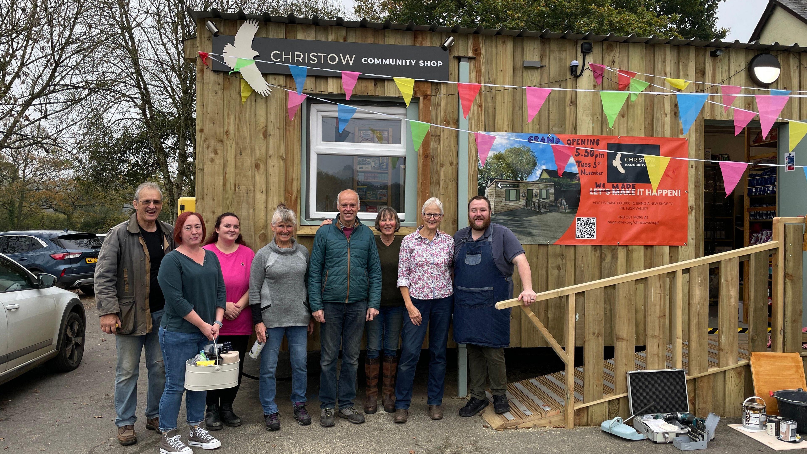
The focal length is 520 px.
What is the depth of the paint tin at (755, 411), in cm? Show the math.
Endpoints: (754, 396), (754, 430)
True size ≈ 26.8 cm
Size in the image = 430 − 396 = 34 px
Distance = focal length × true size / size in the image = 520 × 26.8 / 34 = 409.9 cm
